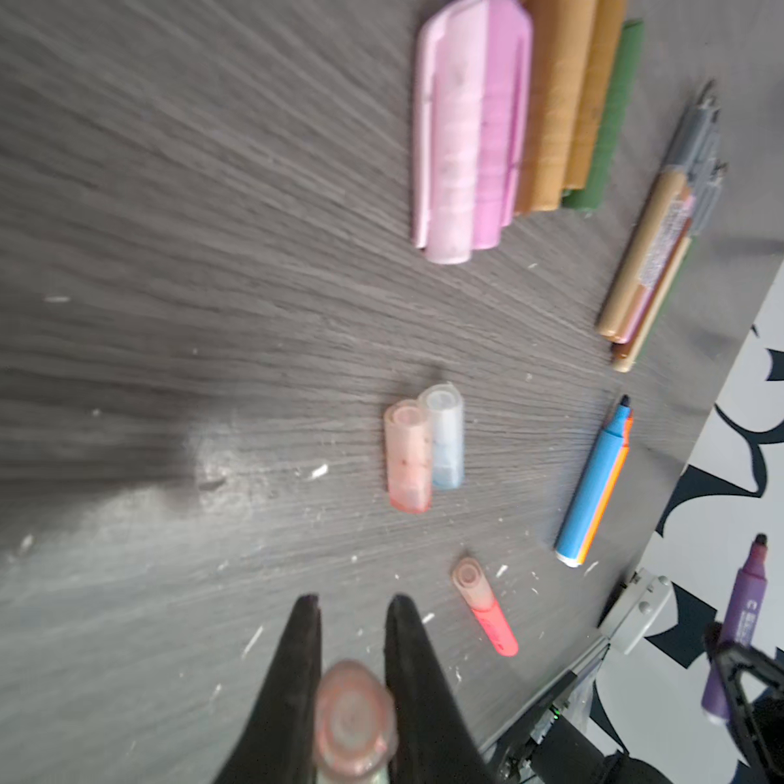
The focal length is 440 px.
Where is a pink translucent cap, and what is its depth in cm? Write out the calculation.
Location: (350, 720)
Edge pixels: (314, 722), (396, 722)
Span in the image = 396 - 314 = 82 px
Real span: about 1.2 cm
Distance from the camera = focal length * real span / span in the image = 440 * 1.2 / 82 = 6.4 cm
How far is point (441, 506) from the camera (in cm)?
19.5
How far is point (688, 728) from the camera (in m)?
0.64
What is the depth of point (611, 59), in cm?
14.0
